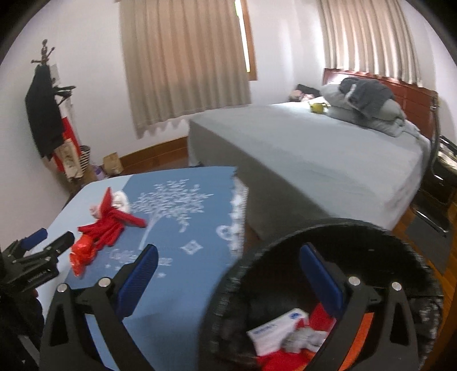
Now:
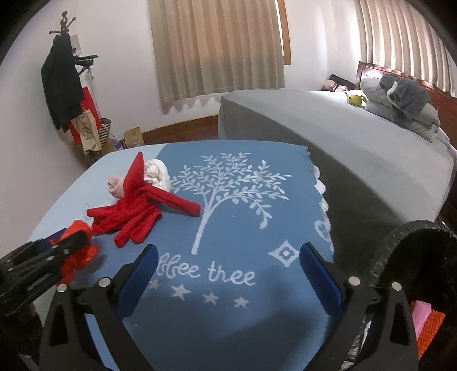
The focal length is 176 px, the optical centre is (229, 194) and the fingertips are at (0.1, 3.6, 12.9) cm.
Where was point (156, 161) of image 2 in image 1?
[120, 192]
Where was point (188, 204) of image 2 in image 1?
[139, 220]
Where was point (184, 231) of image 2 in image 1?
[136, 237]
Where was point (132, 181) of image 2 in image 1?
[104, 207]
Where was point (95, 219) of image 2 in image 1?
[83, 233]
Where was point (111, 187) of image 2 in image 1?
[92, 211]
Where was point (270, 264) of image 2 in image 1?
[180, 254]
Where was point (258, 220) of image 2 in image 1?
[179, 227]
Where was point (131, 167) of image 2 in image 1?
[103, 198]
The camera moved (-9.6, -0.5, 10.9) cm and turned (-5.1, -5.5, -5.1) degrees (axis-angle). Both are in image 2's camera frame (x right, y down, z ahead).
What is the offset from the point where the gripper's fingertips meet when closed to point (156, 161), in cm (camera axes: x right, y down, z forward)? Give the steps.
In image 1: (120, 192)
Lens distortion: too large to triangulate
Depth by eye ≈ 24.1 cm
Right of the camera ≈ -10.7 cm
Down from the camera ≈ -4.9 cm
Offset = (right, down, depth) − fingertips = (-10.7, -4.9, 24.1) − (0.1, 3.6, 12.9) = (-10.8, -8.5, 11.2) cm
Between the fingers? no
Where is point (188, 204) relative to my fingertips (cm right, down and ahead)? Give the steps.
In image 1: (139, 220)
Lens distortion: too large to triangulate
Depth by eye ≈ 21.0 cm
Right of the camera = (x − centre x) × depth ÷ focal length = (188 − 229) × 21.0 ÷ 176 = -4.9 cm
Down from the camera = (y − centre y) × depth ÷ focal length = (204 − 194) × 21.0 ÷ 176 = 1.2 cm
Offset = (right, down, depth) − fingertips = (-4.9, 1.2, 21.0) − (0.1, 3.6, 12.9) = (-5.0, -2.4, 8.1) cm
Between the fingers? no
